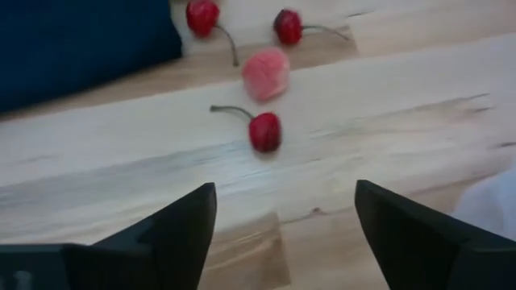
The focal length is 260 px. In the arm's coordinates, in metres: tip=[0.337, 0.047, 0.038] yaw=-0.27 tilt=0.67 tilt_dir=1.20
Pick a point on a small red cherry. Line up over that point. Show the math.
Small red cherry: pixel (264, 124)
Where the gripper would land: (272, 204)
Offset right in the picture ≈ -0.006 m
Offset up in the picture ≈ 0.044 m
Picture right, in the arm's axes = (cos(yaw), sin(yaw)) = (cos(-0.27), sin(-0.27)) = (0.964, -0.267)
Picture up, in the arm's axes = (-sin(yaw), cos(yaw)) = (0.267, 0.964)
Move = offset right * picture right + offset up * picture up = -0.006 * (0.964, -0.267) + 0.044 * (0.267, 0.964) = (0.006, 0.044) m
New position = tip + move = (0.337, 0.047) + (0.006, 0.044) = (0.343, 0.091) m
Length of the move = sqrt(0.006^2 + 0.044^2) = 0.044 m
Lined up before the move (within 0.02 m)? 0.044 >= 0.02, so no
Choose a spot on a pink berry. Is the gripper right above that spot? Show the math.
Pink berry: pixel (266, 71)
Where the gripper would land: (272, 204)
Offset right in the picture ≈ -0.005 m
Offset up in the picture ≈ 0.077 m
Picture right, in the arm's axes = (cos(yaw), sin(yaw)) = (cos(-0.27), sin(-0.27)) = (0.964, -0.267)
Picture up, in the arm's axes = (-sin(yaw), cos(yaw)) = (0.267, 0.964)
Move = offset right * picture right + offset up * picture up = -0.005 * (0.964, -0.267) + 0.077 * (0.267, 0.964) = (0.016, 0.076) m
New position = tip + move = (0.337, 0.047) + (0.016, 0.076) = (0.353, 0.123) m
Length of the move = sqrt(0.016^2 + 0.076^2) = 0.078 m
Lined up (within 0.02 m)? 0.078 >= 0.02, so no
